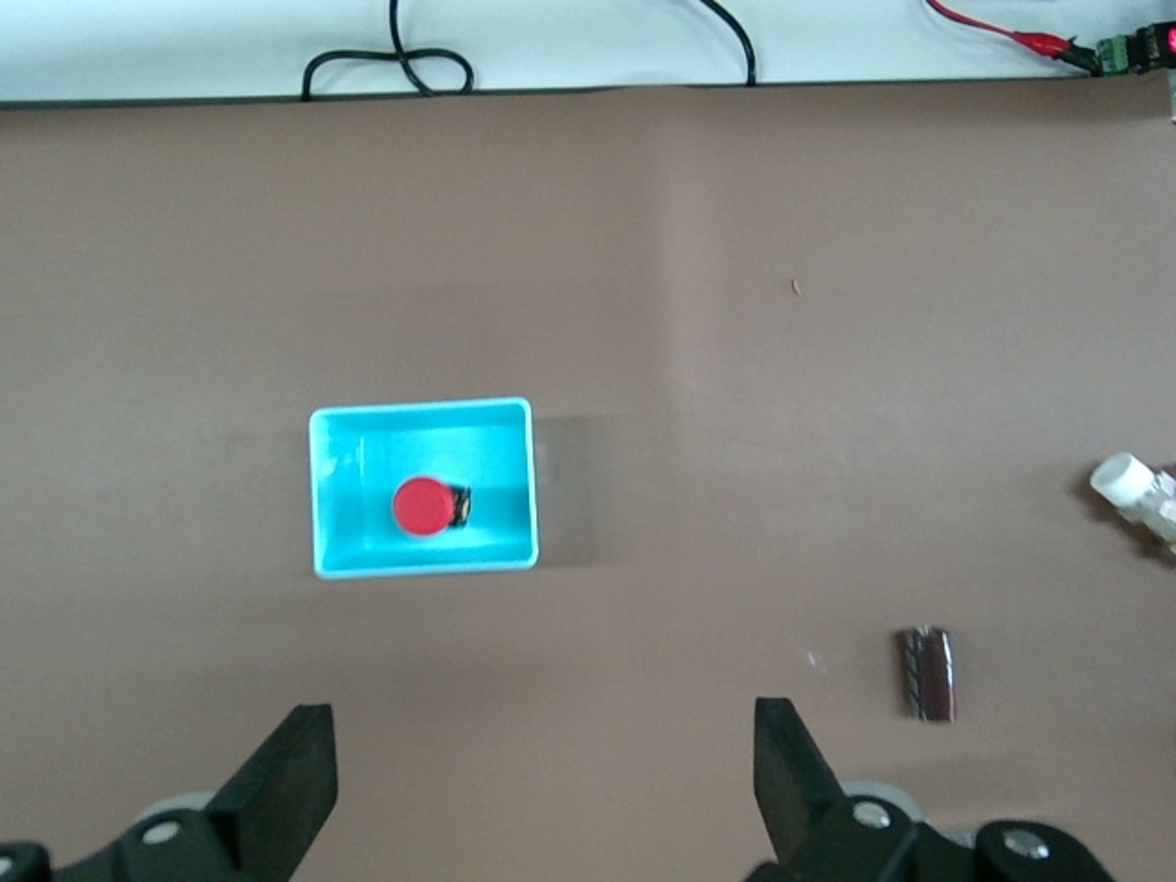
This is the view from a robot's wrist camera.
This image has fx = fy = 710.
Prompt: How wide is the red button, for grasping purposes? Give it in cm.
Response: About 3.8 centimetres, judging by the image.

Prompt: What is the distance between the camera and the red button? Give it in cm.
Response: It's roughly 44.7 centimetres from the lens.

